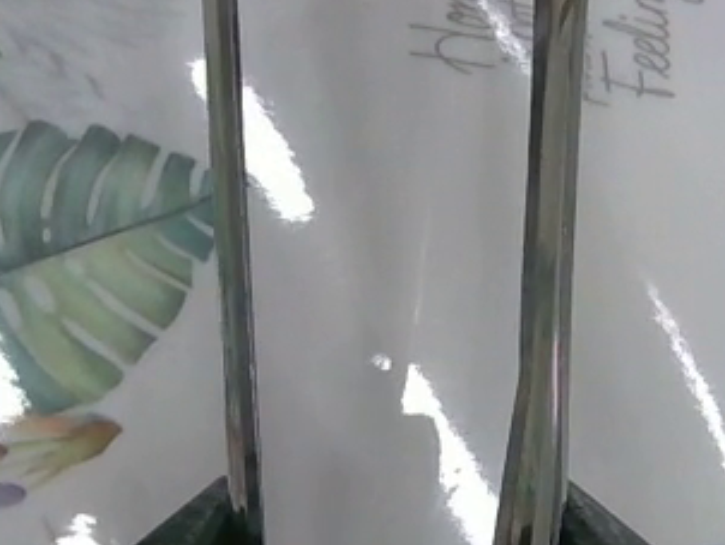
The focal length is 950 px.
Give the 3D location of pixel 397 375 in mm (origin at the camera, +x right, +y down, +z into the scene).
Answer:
(7, 22, 196)

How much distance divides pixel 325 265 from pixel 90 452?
6.0 centimetres

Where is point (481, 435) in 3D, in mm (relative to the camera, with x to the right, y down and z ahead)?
(25, 35, 197)

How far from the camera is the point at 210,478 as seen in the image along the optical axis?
0.625 ft

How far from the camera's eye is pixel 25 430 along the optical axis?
187 millimetres

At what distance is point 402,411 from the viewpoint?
196mm

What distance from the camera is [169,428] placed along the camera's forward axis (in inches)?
7.48

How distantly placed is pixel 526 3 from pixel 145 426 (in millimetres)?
119

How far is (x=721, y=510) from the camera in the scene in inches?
7.98

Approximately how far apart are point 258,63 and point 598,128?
0.073m

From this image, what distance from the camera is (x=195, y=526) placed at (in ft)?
0.371

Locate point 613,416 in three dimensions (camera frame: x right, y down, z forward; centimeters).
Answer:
(5.4, 3.1, 20.1)

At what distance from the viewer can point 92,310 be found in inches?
7.48

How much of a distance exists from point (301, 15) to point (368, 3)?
0.046 feet

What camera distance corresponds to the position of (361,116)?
0.199 m

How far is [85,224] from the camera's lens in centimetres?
19.1

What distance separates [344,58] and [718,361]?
0.104m
